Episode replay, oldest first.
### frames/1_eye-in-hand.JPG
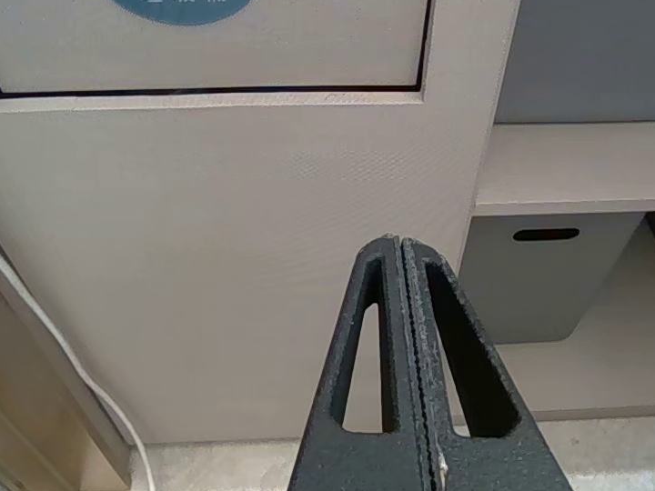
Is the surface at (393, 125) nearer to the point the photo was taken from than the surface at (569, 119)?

Yep.

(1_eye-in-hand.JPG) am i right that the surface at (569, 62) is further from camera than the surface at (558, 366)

Nope.

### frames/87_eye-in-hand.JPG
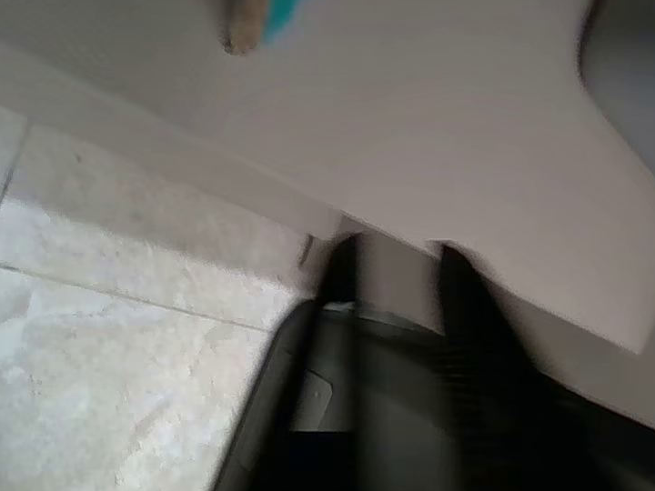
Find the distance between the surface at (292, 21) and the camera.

23.1 cm.

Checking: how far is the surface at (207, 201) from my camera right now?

71.9 cm.

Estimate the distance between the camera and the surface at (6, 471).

62.5 cm.

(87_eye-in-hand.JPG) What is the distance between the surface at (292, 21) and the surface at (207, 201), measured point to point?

50.5 cm.

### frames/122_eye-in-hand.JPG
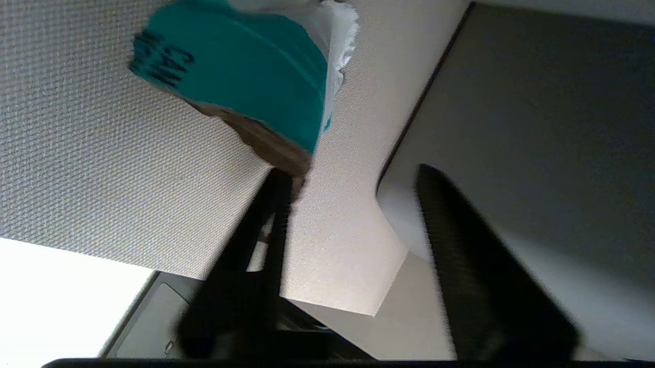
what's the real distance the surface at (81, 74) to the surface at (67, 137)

2.5 cm.

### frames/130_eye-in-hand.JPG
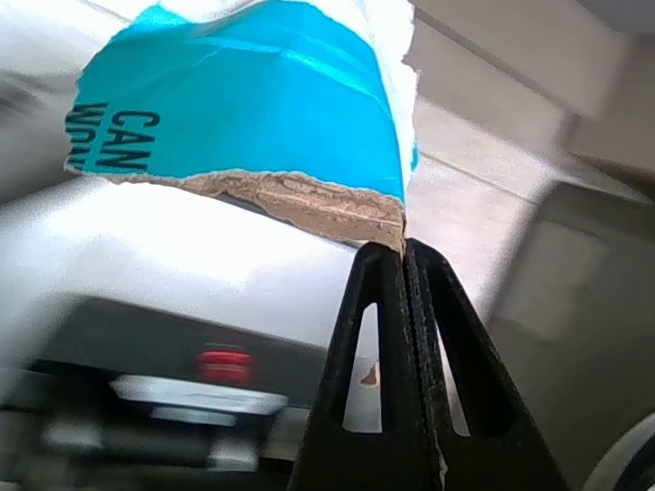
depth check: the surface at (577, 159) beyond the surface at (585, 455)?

Yep.

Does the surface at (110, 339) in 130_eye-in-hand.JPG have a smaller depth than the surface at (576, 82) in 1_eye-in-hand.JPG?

Yep.

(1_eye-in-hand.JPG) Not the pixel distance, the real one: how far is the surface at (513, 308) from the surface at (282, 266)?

43.7 cm.

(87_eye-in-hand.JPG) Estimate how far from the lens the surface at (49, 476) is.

65.1 cm.

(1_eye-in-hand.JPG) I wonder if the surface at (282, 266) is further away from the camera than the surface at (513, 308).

Nope.

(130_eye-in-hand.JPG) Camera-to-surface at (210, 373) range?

48.4 cm.

